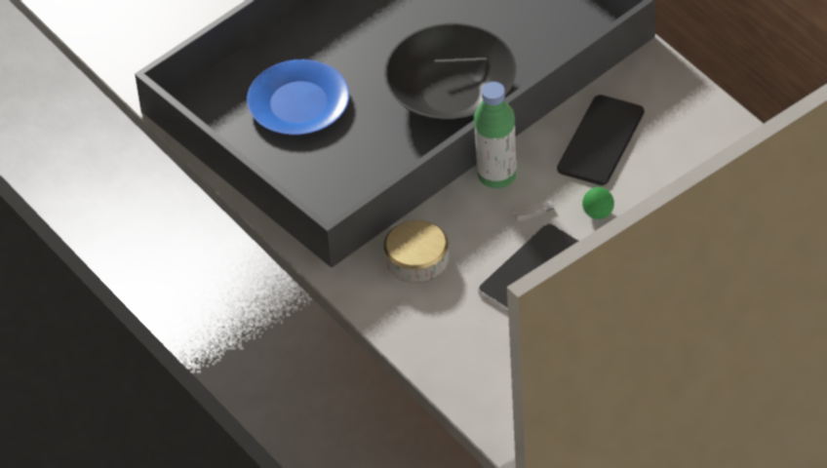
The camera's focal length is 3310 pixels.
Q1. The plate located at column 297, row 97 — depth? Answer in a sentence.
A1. Along the camera's viewing axis, the plate located at column 297, row 97 is 4.55 m out.

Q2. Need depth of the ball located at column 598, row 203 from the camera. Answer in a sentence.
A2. The camera sees the ball located at column 598, row 203 at a depth of 4.35 m.

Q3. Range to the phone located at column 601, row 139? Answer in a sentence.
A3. The z-distance from the camera to the phone located at column 601, row 139 is 4.46 m.

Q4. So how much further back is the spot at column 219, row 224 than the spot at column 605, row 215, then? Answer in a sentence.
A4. From the viewpoint, the spot at column 219, row 224 is farther than the spot at column 605, row 215 by approximately 1.23 m.

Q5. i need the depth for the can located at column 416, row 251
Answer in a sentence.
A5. Seen from the camera, the can located at column 416, row 251 lies at a depth of 4.32 m.

